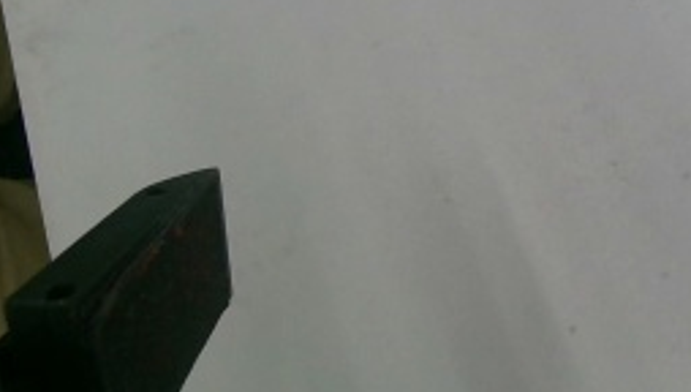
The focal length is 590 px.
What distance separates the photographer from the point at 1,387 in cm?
6.6

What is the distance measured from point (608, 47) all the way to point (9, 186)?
1.204 ft

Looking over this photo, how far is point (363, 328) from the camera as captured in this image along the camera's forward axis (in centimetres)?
20.1

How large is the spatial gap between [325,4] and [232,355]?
0.434 feet

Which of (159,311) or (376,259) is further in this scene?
(376,259)

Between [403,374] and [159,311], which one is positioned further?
[403,374]

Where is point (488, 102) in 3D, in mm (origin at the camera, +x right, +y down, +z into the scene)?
(51, -34, 206)

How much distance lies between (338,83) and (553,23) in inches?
3.25

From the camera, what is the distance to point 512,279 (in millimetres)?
193

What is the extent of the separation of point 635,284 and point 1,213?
13.99 inches

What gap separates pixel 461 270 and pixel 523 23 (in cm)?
9.4

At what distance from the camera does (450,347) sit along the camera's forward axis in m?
0.193

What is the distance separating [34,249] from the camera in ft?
1.189

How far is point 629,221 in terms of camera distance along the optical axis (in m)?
0.188

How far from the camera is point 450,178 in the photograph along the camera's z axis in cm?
20.4

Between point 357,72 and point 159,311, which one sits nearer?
point 159,311

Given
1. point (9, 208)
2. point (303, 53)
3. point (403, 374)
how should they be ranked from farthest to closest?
point (9, 208)
point (303, 53)
point (403, 374)

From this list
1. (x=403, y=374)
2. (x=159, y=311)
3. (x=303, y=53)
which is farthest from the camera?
(x=303, y=53)

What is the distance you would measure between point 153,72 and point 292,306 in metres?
0.106

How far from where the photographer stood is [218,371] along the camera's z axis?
0.209 meters

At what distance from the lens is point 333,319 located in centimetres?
20.3

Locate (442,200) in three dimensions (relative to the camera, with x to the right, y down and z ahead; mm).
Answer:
(34, 1, 203)

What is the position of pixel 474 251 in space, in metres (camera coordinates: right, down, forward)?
(0.044, 0.019, 0.197)
